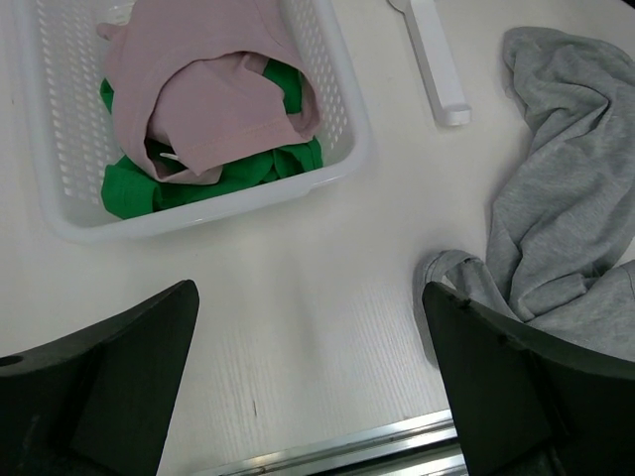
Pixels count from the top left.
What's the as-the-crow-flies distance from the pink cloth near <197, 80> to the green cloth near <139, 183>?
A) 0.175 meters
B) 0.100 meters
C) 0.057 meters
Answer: B
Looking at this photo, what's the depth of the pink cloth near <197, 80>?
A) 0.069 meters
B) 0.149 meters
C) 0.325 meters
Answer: C
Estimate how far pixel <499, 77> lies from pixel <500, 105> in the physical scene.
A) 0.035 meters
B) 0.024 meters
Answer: A
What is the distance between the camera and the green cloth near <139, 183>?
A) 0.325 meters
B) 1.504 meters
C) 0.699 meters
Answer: A
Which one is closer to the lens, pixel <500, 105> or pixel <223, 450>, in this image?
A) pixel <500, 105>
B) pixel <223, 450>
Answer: B
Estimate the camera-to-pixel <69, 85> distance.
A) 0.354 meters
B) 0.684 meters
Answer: A
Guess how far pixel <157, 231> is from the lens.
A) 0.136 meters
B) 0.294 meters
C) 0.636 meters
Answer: B
